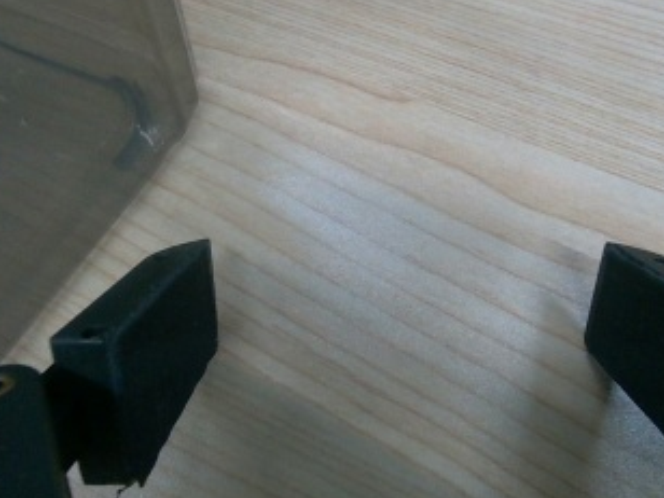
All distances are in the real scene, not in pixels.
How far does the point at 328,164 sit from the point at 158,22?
0.259 feet

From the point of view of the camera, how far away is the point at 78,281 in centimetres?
11.1

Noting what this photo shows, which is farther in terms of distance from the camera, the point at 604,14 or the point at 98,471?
the point at 604,14

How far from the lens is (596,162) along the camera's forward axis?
11.9 centimetres

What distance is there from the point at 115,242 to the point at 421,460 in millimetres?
85

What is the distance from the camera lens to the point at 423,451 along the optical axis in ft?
0.297

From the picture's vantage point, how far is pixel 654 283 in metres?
0.070

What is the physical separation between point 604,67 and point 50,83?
16.4 cm

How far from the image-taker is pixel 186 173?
0.406ft

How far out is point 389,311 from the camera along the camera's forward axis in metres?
0.104

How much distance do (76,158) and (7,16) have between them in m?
0.069

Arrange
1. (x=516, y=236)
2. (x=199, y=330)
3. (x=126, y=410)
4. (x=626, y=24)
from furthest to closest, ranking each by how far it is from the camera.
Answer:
(x=626, y=24) > (x=516, y=236) > (x=199, y=330) > (x=126, y=410)

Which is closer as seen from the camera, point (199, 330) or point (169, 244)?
point (199, 330)

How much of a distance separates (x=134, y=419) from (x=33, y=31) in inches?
5.61

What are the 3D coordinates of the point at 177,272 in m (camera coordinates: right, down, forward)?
(-0.025, 0.004, 0.076)

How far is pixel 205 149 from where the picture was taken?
0.416 feet

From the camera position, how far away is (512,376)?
96mm

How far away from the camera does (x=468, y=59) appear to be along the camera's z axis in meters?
0.139

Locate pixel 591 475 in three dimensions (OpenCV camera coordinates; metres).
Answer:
(0.050, 0.043, 0.087)

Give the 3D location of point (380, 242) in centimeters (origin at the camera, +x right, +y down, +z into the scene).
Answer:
(1.2, -0.2, 11.2)

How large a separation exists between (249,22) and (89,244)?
3.35 inches

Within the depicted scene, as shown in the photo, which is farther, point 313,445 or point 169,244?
point 169,244

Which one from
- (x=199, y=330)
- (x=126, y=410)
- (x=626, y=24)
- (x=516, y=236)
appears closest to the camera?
(x=126, y=410)
